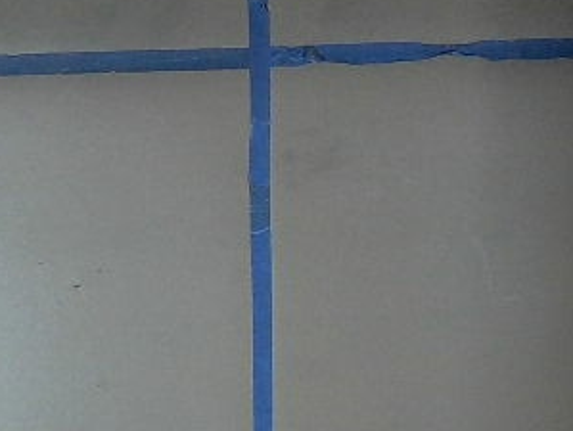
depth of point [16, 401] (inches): 17.7
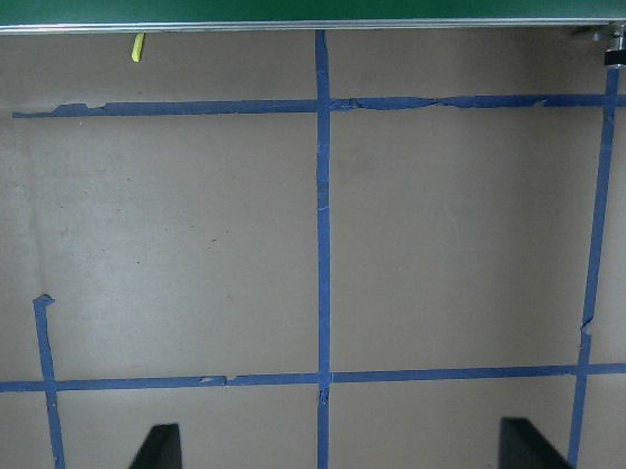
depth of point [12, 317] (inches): 17.8
